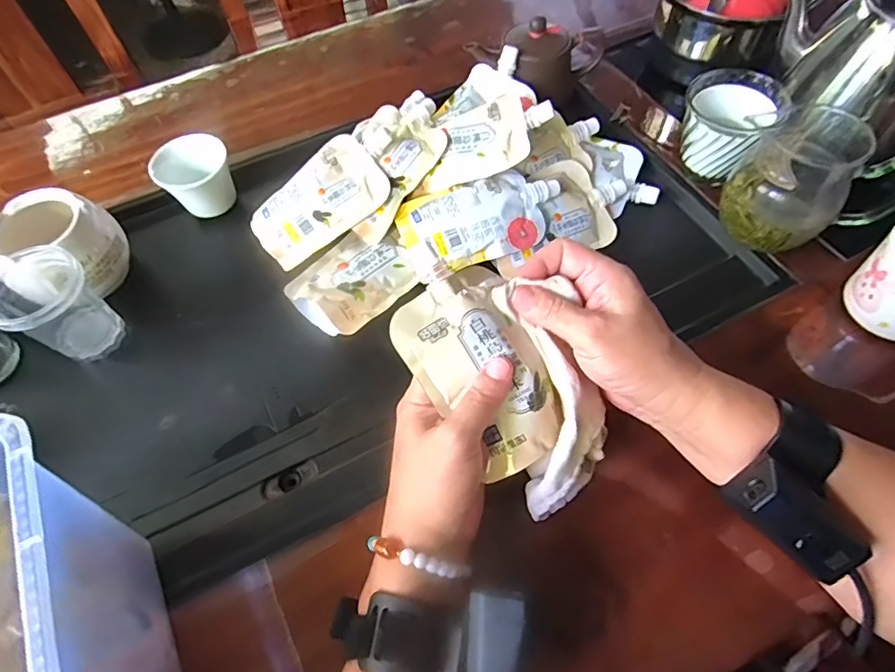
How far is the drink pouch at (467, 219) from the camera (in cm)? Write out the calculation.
Opposite edges: (399, 242), (560, 193)
Physical size ~ 15.3 cm
Size in pixels = sqrt((560 - 399)**2 + (242 - 193)**2) = 168 px
Focal length ~ 500 px
Depth = focal length * physical size / size in pixels = 500 * 15.3 / 168 = 45.5 cm
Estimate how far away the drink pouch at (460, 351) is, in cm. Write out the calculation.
Opposite edges: (410, 250), (547, 454)
Physical size ~ 15.6 cm
Size in pixels = sqrt((547 - 410)**2 + (454 - 250)**2) = 246 px
Depth = focal length * physical size / size in pixels = 500 * 15.6 / 246 = 31.7 cm
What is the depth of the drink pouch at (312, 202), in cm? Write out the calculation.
Opposite edges: (267, 253), (372, 157)
Physical size ~ 13.1 cm
Size in pixels = sqrt((372 - 267)**2 + (253 - 157)**2) = 142 px
Depth = focal length * physical size / size in pixels = 500 * 13.1 / 142 = 46.1 cm
